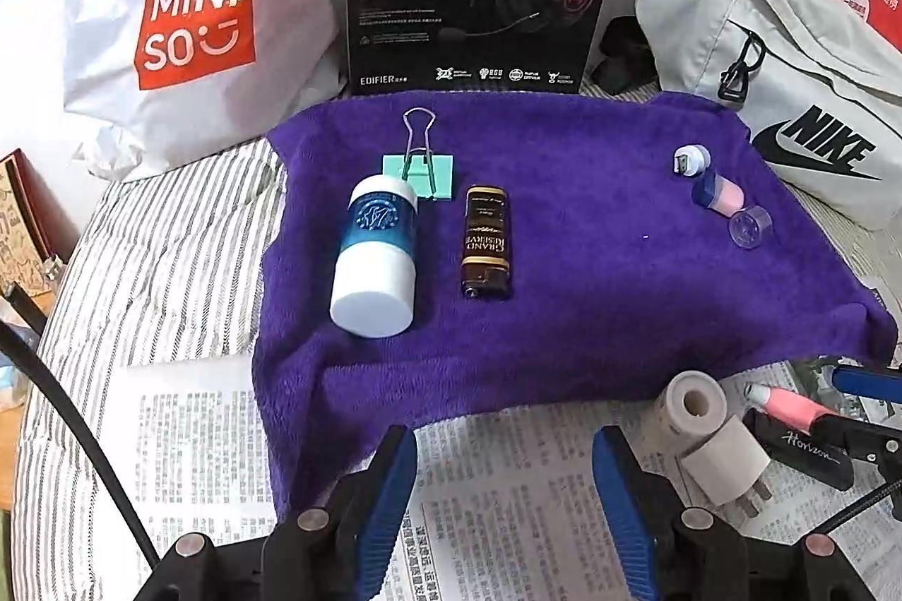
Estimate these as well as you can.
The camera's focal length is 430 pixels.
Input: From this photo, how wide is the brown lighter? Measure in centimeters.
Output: 2.4
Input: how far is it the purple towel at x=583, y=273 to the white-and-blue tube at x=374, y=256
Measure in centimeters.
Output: 11.1
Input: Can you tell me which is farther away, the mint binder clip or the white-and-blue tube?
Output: mint binder clip
